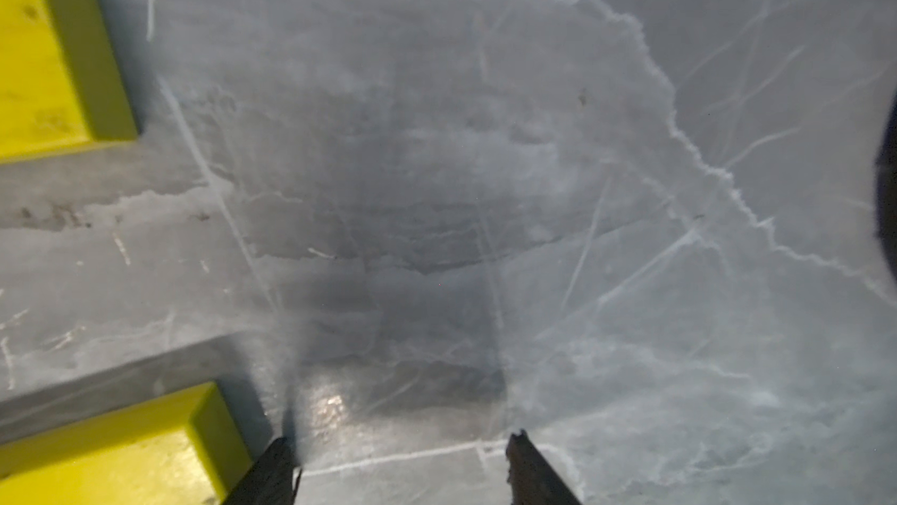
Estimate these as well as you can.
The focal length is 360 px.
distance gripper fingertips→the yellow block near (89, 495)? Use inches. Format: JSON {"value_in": 2.8}
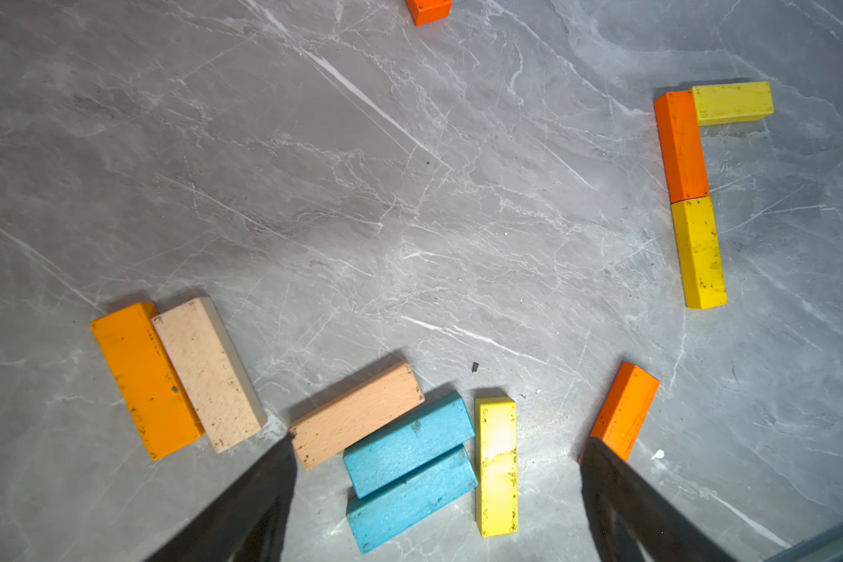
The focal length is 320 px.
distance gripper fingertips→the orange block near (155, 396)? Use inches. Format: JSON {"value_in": 7.8}
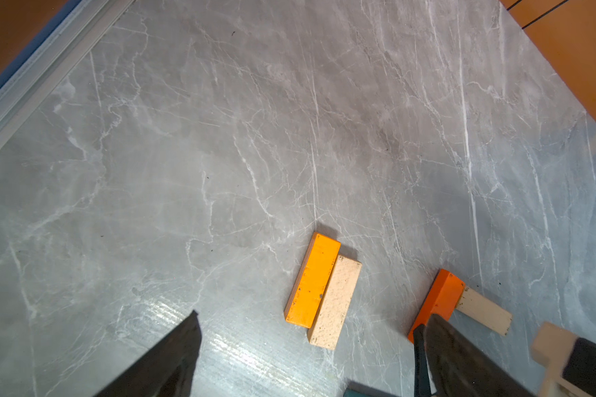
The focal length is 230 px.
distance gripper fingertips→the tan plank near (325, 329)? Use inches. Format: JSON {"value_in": 6.2}
